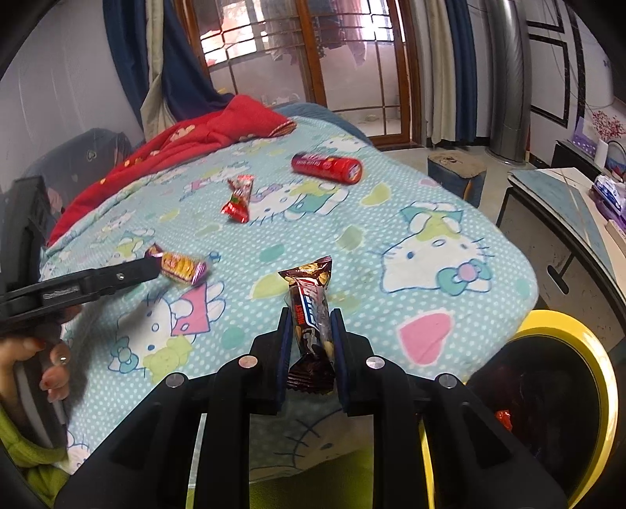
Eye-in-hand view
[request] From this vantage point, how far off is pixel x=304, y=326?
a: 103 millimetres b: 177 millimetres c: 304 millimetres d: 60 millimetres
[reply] a
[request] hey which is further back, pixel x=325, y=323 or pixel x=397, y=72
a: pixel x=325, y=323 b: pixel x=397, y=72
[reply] b
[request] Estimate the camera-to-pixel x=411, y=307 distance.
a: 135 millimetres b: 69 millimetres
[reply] a
